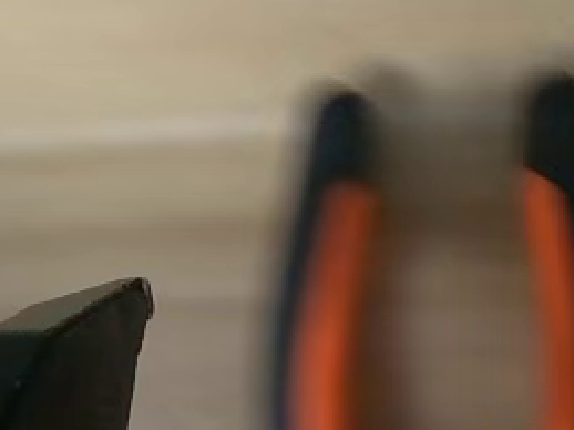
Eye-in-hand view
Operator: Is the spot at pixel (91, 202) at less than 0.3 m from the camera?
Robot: Yep
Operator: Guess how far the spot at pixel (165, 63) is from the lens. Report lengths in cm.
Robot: 17.0
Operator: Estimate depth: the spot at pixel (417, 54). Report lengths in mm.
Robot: 161
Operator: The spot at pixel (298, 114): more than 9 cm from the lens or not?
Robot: Yep
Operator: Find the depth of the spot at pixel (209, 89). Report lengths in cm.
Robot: 16.7
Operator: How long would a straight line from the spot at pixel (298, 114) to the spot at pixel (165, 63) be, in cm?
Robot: 2.8
